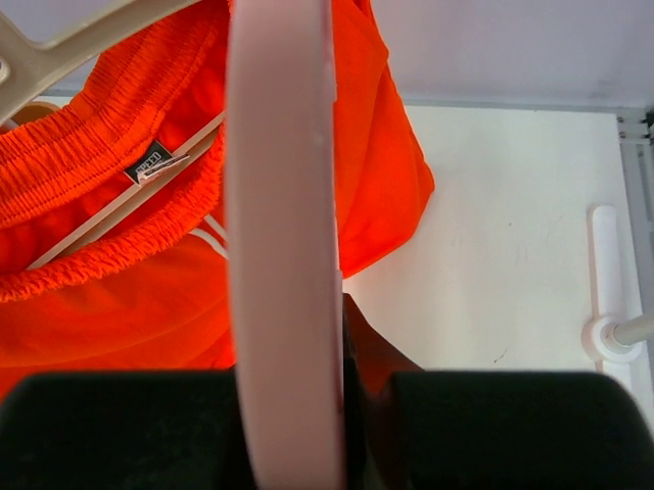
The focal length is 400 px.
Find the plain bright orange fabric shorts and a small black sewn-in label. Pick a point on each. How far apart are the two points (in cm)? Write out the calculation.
Plain bright orange fabric shorts: pixel (137, 300), depth ~ 32.8 cm
Small black sewn-in label: pixel (157, 153), depth ~ 26.5 cm
Gap across the image ~ 11.5 cm
Depth gap = 32.8 - 26.5 = 6.3 cm
Total distance = sqrt(gap across the image**2 + depth gap**2) = sqrt(11.5**2 + 6.3**2) = 13.1 cm
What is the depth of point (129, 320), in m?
0.328
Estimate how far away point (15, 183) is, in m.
0.230
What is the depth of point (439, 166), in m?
0.626
